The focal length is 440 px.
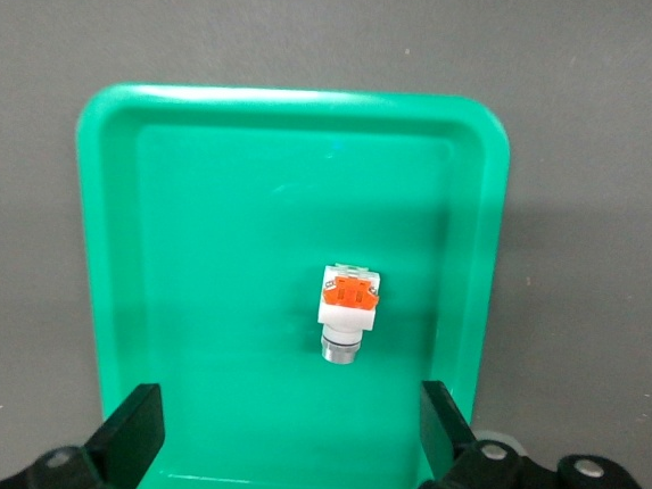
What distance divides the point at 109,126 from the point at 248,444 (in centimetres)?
25.7

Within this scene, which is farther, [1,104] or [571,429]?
[571,429]

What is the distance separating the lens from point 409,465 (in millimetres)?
349

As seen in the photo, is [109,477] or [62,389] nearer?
[109,477]

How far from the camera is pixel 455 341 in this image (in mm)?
296

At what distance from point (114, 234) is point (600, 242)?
1.077 feet

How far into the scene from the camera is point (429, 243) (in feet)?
0.996

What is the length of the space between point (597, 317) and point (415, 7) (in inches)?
9.70

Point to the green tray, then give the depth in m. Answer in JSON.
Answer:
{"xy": [216, 253], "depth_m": 0.310}

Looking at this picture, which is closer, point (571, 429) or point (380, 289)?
point (380, 289)

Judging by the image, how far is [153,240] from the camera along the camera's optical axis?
30.9 centimetres

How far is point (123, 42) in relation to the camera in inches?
11.00

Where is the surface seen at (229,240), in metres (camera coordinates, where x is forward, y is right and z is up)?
(0.308, -0.068, 0.003)

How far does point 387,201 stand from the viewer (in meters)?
0.297

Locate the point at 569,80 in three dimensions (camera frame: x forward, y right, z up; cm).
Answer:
(27.6, 15.2, 10.3)

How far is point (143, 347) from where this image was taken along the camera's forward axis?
12.77 inches

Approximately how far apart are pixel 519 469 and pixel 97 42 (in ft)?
1.048

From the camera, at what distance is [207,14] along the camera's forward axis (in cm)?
27.4
